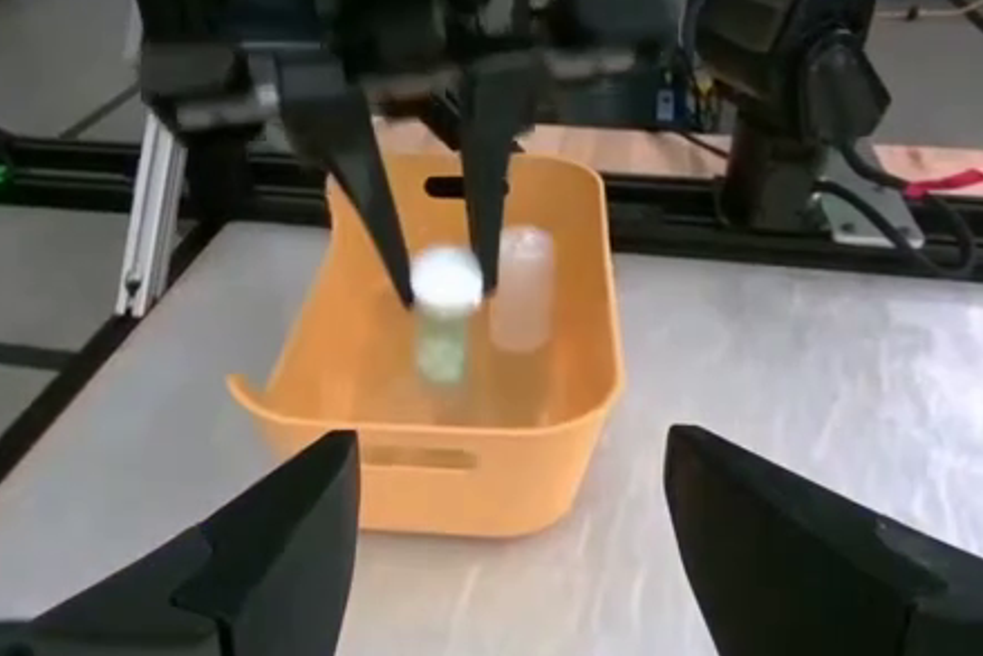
The Euclidean distance from the gripper fingertips to the yellow bin located at (475,462) is 147 millimetres.
